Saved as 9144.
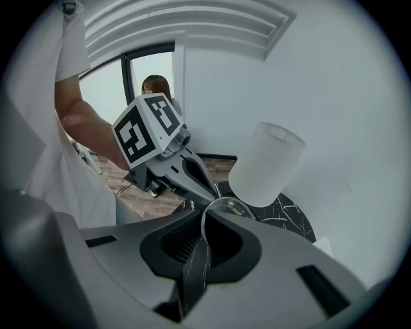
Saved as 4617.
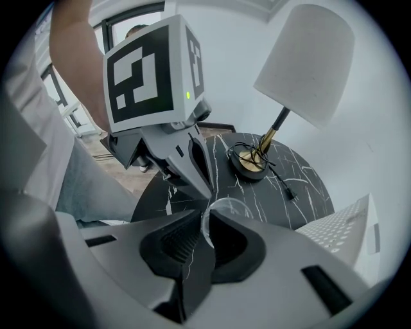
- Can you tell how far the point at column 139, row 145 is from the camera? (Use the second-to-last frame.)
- It's about 90 mm away.
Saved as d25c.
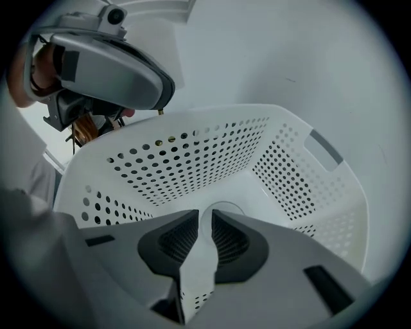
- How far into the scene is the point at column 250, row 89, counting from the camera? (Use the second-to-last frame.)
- The camera is 1036 mm from the point at column 250, row 89.
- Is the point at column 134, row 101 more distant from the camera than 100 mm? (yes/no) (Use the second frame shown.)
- No
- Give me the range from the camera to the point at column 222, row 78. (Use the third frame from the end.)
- Looks like 909 mm.
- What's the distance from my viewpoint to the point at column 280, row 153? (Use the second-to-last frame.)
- Depth: 366 mm.
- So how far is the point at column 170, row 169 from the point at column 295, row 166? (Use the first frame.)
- The distance is about 228 mm.
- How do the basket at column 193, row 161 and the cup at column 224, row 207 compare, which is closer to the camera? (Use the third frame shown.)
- The basket is in front.
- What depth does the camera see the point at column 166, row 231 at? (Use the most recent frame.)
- It's 57 mm away.
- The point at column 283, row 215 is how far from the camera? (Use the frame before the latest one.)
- That's 220 mm.
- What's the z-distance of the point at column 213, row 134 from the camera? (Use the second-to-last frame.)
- 1527 mm, roughly.
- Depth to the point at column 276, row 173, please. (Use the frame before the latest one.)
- About 299 mm.
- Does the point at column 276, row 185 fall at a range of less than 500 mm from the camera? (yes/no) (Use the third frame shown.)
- Yes
